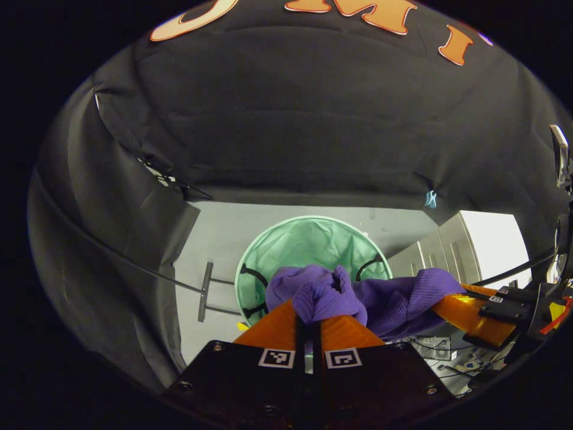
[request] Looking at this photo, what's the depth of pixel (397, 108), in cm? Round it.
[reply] I'd estimate 49 cm.
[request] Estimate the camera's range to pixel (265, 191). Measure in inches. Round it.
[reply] About 37 in from the camera.
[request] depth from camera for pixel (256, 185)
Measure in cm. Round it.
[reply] Approximately 90 cm.
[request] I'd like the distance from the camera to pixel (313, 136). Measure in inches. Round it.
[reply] Its depth is about 25 in.
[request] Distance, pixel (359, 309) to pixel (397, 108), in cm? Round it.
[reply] ~71 cm
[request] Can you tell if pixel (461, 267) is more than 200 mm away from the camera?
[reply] Yep
